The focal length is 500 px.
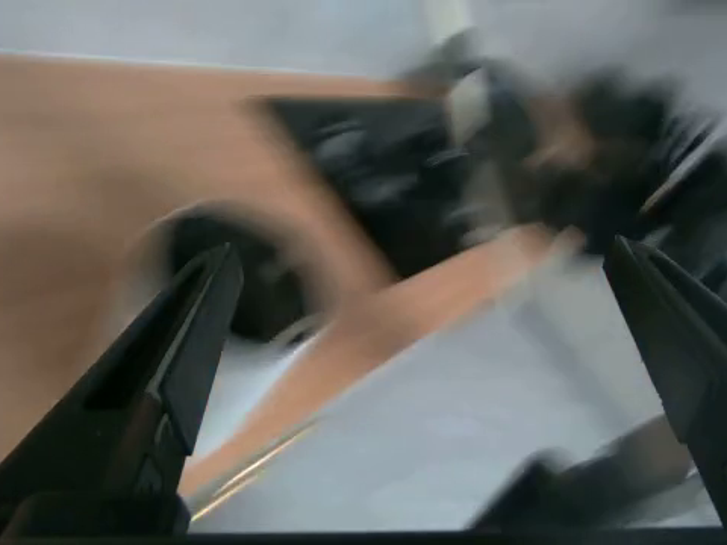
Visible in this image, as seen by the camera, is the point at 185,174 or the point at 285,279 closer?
the point at 285,279

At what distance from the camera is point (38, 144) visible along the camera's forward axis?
60.5 centimetres

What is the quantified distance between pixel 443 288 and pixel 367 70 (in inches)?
24.38

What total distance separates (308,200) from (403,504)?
3.443 feet

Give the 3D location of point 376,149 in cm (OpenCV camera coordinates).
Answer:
(2.9, -26.8, 107.5)

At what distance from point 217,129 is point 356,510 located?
1125 mm

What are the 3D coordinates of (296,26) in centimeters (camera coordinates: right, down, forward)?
(-12.4, -45.8, 92.7)

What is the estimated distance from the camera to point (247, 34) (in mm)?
866

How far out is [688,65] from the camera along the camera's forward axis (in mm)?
1223

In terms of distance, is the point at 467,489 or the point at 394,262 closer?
the point at 394,262

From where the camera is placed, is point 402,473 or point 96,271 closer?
point 96,271

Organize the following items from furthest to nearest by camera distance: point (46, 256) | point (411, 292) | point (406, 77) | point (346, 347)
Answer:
1. point (406, 77)
2. point (411, 292)
3. point (346, 347)
4. point (46, 256)

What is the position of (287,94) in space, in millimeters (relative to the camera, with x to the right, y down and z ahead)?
(-153, -359, 1007)

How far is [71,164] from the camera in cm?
61.4

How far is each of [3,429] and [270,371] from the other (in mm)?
243

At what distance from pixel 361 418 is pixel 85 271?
3.898 ft

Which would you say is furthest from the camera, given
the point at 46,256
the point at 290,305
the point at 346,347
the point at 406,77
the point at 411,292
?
the point at 406,77

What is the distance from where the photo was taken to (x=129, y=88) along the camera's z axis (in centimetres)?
75.4

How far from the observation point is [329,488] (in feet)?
4.666

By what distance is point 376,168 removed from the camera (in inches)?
40.51

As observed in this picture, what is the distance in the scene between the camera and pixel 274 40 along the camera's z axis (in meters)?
0.917

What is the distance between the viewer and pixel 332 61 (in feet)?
3.582

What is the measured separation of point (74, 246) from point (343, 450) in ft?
3.737
